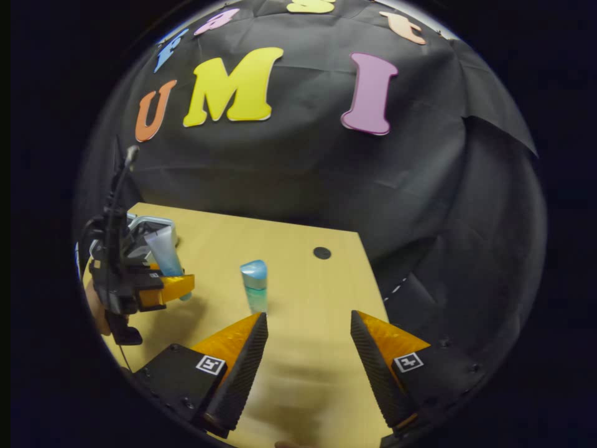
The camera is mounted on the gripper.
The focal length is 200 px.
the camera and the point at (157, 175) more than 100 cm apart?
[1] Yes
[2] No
2

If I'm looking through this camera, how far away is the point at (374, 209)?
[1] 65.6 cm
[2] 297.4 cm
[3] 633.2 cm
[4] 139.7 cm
1

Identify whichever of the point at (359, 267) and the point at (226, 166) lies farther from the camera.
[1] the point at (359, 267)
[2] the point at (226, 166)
2

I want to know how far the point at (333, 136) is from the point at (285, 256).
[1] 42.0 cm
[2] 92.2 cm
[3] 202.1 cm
1

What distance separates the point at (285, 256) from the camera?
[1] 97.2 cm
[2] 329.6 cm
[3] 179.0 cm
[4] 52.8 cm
4

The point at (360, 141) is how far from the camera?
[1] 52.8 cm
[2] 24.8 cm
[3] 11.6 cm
1

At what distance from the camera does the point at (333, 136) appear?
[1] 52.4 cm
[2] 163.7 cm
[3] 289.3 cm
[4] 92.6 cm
1

